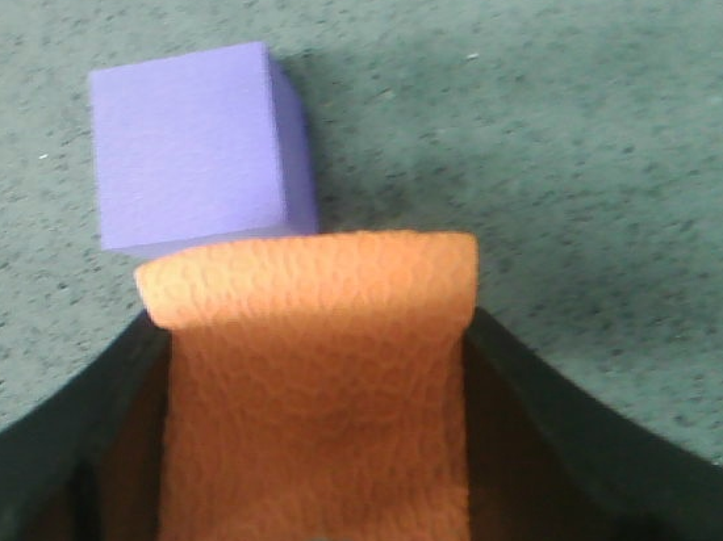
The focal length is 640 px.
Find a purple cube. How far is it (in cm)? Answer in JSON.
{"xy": [201, 152], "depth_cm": 20.2}
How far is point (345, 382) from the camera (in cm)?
10.4
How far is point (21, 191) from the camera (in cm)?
27.8
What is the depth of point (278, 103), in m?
0.211
